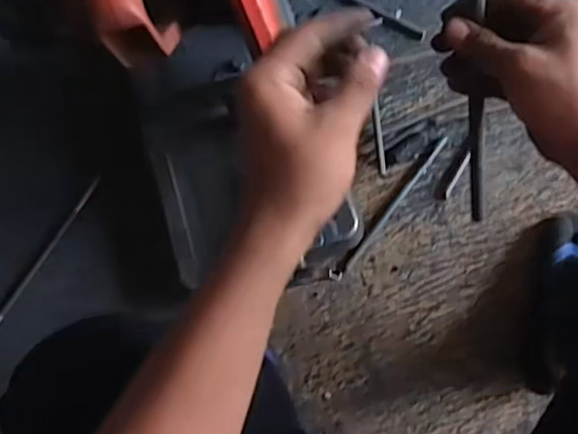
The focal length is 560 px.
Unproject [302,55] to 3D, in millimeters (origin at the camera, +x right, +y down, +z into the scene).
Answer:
(10, -86, 302)

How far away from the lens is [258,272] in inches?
11.48

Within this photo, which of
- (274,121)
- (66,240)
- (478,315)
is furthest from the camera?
(66,240)

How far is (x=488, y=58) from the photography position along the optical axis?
0.320m

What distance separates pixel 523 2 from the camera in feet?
1.018

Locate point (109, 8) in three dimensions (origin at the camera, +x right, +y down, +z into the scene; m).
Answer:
(-0.112, -0.135, 0.393)

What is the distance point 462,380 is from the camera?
2.540ft

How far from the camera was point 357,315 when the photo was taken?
82.0 centimetres

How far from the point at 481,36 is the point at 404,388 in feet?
1.927

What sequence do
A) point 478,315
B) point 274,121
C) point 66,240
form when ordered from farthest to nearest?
point 66,240, point 478,315, point 274,121

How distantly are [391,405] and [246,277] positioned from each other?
1.876ft

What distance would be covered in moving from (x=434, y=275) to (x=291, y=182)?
574mm

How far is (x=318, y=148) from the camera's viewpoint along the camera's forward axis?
11.21 inches

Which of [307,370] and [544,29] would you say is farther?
[307,370]

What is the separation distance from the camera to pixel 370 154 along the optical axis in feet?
2.782

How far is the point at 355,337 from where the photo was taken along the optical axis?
813 mm

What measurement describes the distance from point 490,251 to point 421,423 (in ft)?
0.867

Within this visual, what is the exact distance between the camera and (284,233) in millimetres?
289

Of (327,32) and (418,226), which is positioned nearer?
(327,32)

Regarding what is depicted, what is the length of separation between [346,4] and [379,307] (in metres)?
0.496

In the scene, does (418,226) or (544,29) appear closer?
(544,29)

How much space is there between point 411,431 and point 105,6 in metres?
0.649

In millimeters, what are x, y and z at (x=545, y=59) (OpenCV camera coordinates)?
(144, -88, 294)
